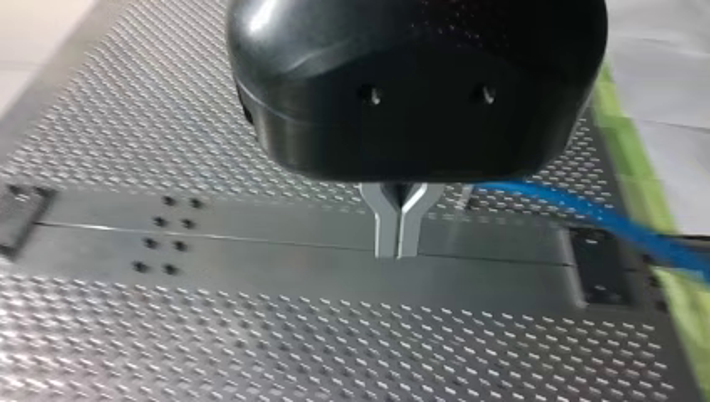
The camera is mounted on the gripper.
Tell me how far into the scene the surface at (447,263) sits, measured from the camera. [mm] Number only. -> 537
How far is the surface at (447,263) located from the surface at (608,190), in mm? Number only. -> 240
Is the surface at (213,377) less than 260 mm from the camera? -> No.
